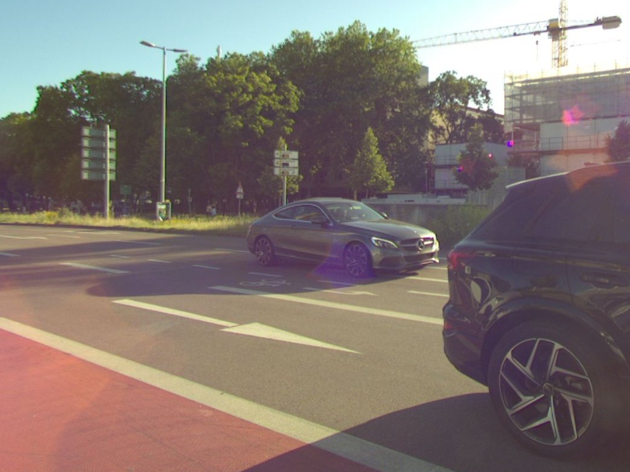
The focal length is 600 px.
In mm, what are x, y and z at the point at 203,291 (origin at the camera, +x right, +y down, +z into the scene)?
(-1752, 852, 10063)

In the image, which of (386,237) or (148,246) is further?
(148,246)

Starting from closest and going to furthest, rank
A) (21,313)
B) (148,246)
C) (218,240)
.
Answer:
1. (21,313)
2. (148,246)
3. (218,240)

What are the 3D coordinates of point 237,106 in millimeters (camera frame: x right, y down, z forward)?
(-8009, -13275, 63587)

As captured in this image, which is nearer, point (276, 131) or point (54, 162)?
point (276, 131)

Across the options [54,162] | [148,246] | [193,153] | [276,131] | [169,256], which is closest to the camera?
[169,256]

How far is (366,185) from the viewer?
4143 cm

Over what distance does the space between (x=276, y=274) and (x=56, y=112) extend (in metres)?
80.7

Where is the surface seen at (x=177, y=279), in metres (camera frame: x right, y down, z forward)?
(-2.52, 0.77, 11.74)

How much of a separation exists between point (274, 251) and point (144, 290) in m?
2.94

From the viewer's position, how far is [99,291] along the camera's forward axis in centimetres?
1039

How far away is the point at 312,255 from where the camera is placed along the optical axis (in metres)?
11.6

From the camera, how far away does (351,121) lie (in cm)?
7557

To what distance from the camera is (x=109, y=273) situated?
1293 centimetres

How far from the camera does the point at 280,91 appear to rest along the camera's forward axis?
68027 millimetres

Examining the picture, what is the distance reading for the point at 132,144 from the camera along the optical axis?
7745cm

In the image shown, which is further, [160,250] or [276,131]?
[276,131]

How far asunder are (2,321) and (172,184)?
178 feet

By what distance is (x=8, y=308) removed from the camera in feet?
29.6

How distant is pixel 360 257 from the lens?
10772mm

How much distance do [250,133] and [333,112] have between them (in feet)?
39.1

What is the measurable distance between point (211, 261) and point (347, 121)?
59481 mm

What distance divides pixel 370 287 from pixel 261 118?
60.3 metres
